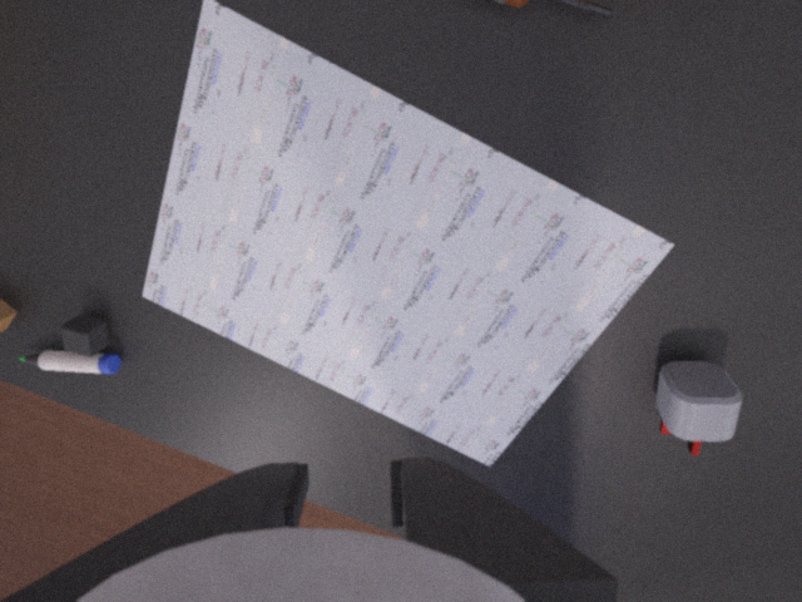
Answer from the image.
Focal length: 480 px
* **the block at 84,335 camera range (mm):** 360
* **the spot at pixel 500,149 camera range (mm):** 271
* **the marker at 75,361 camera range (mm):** 385
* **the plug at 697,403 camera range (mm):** 273
